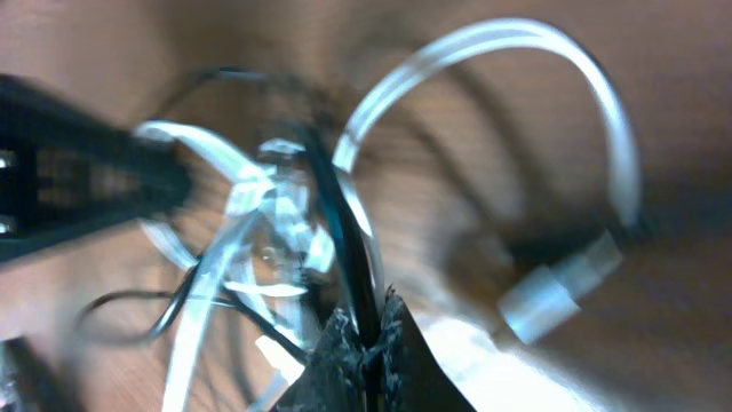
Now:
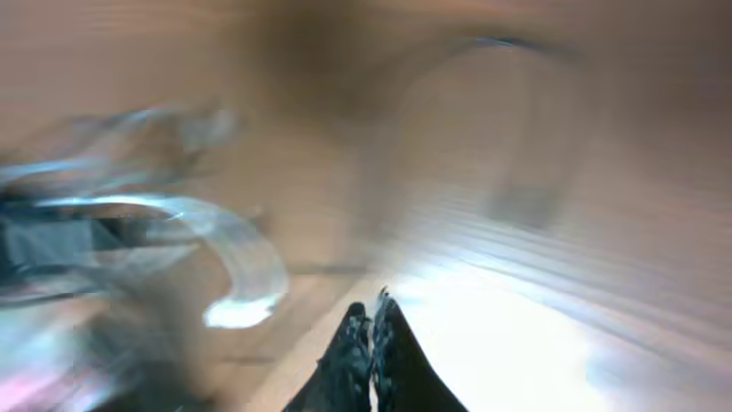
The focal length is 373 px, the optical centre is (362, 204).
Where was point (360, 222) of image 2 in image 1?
[200, 182]
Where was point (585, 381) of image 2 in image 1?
out of view
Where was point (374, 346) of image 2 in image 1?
on the gripper
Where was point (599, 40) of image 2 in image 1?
out of view
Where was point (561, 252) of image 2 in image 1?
[414, 183]
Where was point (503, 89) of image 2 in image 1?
out of view
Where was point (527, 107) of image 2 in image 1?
out of view
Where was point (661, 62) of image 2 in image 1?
out of view
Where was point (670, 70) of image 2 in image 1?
out of view
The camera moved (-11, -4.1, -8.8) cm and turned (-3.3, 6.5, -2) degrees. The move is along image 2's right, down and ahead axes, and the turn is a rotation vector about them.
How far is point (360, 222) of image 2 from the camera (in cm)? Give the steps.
Same point in image 1: (200, 182)
Lens distortion: small
Without the rotation = (200, 182) rotated by (3.3, -6.5, 2) degrees = (147, 152)
Shift in x = 147 - 360 = -213 px
Pixels from centre = 147 - 362 = -215 px
Depth = (focal length * move right - pixels from centre * move ahead) / shift = (373 * (-11) - (-215) * (-8.8)) / (-213) = (-4103 - 1892) / (-213) = -5995 / (-213) = 28.1 cm
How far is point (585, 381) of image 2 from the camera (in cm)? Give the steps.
Same point in image 1: out of view, so can't triangulate
Depth by eye ~ 20.6 cm
